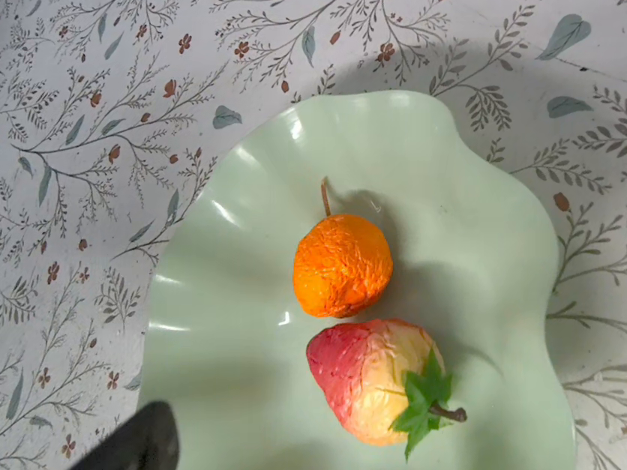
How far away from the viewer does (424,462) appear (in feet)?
0.844

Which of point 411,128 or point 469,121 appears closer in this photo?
point 411,128

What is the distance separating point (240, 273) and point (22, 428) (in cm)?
26.6

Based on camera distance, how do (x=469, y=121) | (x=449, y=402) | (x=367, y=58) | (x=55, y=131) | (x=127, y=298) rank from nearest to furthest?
(x=449, y=402)
(x=469, y=121)
(x=367, y=58)
(x=127, y=298)
(x=55, y=131)

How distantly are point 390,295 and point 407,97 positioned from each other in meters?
0.105

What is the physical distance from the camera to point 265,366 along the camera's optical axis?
1.028 ft

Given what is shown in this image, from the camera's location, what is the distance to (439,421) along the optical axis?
234 mm

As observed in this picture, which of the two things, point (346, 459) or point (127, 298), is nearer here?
point (346, 459)

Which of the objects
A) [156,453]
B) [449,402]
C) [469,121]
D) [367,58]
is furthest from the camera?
[367,58]

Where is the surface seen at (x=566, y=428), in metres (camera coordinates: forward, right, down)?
(0.166, 0.085, 0.061)

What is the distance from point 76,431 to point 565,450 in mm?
365

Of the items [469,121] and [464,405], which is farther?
[469,121]

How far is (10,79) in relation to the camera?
642mm

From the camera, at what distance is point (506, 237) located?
0.203 metres

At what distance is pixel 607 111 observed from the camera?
0.222 m

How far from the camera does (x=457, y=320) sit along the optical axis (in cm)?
25.5

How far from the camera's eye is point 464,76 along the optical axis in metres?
0.277

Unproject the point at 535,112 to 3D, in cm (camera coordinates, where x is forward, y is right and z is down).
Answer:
(24.6, 11.8, -6.0)

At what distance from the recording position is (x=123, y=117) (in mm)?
487

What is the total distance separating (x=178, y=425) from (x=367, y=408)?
0.375ft

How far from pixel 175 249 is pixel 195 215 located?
0.020 meters

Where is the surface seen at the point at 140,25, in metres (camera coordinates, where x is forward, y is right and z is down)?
(0.503, -0.158, -0.188)
